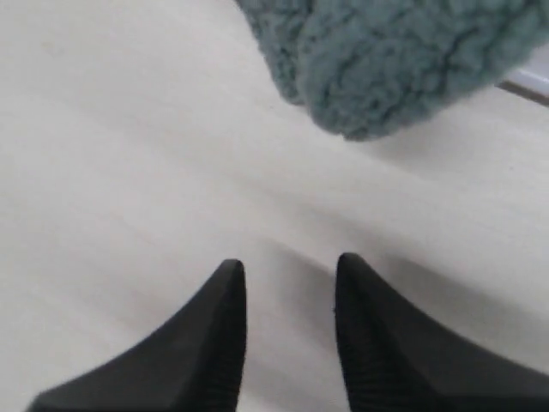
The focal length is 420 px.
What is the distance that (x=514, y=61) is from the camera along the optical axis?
2.60 inches

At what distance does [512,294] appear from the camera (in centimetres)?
13.7

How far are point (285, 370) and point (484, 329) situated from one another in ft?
0.238

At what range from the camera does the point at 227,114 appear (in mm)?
158

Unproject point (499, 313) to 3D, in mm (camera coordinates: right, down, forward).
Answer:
(74, 41, 139)

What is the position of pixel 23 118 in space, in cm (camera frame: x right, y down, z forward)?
(-10.9, -3.1, 18.6)

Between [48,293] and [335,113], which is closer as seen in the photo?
[335,113]

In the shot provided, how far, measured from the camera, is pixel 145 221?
0.174m

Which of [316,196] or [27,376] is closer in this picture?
[316,196]

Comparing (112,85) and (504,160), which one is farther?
(112,85)

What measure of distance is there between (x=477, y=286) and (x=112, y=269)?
5.56 inches

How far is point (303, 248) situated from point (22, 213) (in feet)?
0.425

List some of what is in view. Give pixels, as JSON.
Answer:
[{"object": "scarf", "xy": [387, 60]}]

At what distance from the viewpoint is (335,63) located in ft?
0.285

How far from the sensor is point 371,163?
0.145m

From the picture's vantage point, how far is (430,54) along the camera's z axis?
2.94 inches

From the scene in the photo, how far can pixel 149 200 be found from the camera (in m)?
0.172

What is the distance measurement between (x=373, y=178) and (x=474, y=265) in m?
0.043
